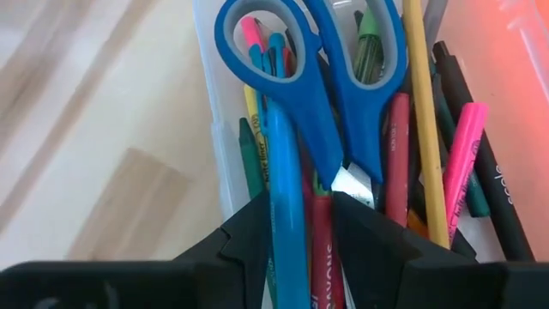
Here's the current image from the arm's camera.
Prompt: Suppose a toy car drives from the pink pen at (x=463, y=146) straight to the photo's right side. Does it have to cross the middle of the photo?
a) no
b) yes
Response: a

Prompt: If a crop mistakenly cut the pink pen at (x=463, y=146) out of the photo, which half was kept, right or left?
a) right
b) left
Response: b

